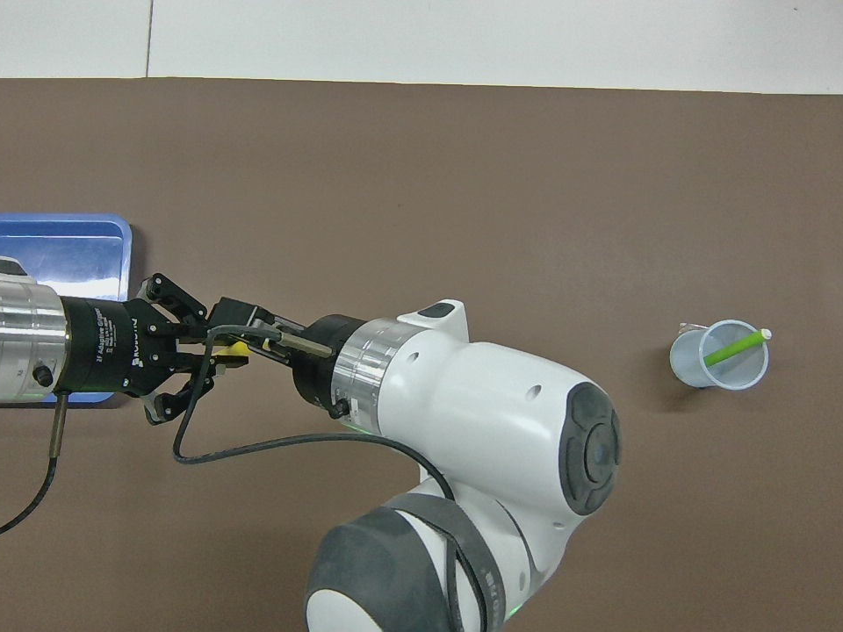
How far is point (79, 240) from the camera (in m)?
0.885
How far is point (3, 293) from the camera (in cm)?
41.4
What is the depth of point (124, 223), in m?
0.870
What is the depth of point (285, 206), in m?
0.903
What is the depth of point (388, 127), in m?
0.929
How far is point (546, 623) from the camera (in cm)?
82.1
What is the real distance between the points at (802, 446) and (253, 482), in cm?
78.2
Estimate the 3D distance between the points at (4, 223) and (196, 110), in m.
0.322
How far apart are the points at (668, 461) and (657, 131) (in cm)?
49.9
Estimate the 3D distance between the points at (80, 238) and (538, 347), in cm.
69.2
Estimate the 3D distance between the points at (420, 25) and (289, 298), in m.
0.480
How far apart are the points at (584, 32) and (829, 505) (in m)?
0.790
